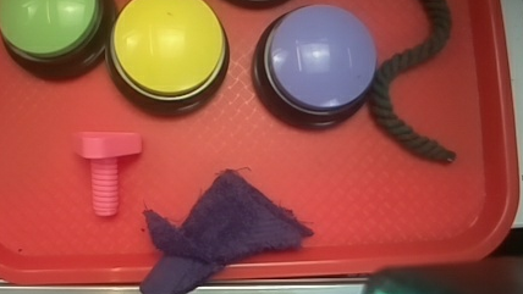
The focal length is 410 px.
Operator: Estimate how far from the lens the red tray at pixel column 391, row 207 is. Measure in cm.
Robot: 29.6 cm
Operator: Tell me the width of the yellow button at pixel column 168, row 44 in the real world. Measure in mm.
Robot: 76 mm
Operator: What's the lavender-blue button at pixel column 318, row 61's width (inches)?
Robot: 3.0 in
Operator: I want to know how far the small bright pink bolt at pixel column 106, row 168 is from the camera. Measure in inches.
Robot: 10.9 in
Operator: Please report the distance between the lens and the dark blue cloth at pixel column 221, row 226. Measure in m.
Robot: 0.272 m
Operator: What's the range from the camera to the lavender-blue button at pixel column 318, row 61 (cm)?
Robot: 26.7 cm
